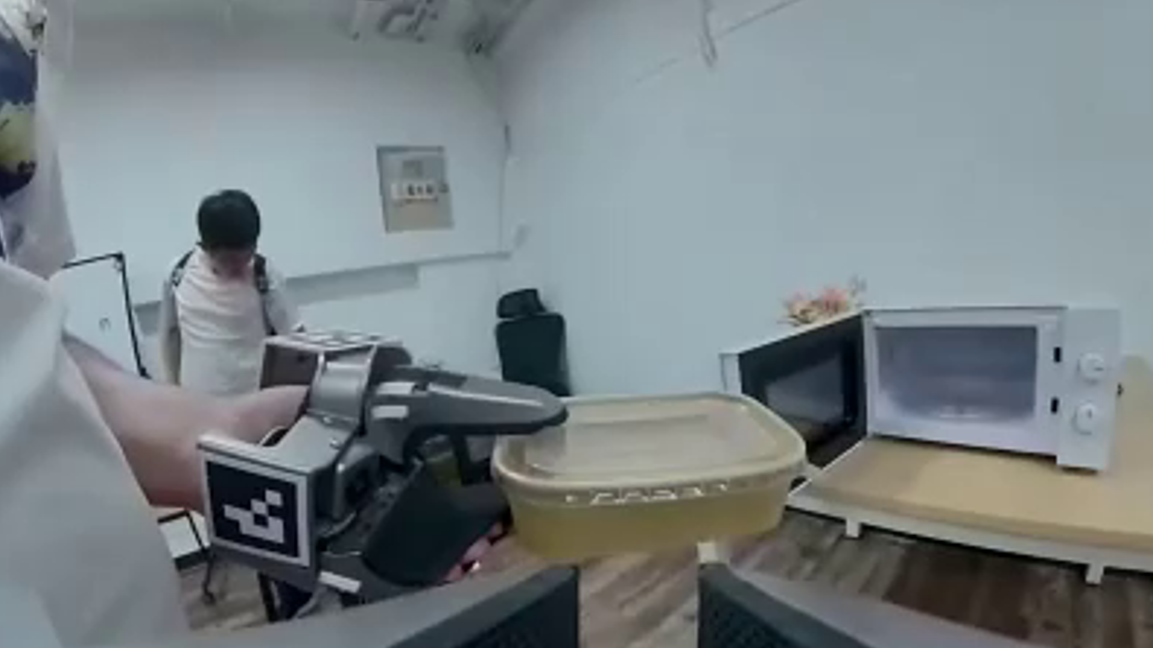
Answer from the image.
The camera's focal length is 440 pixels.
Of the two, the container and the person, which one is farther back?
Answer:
the person
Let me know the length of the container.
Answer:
~0.154 m
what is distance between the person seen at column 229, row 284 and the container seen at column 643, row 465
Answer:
~1.452 m
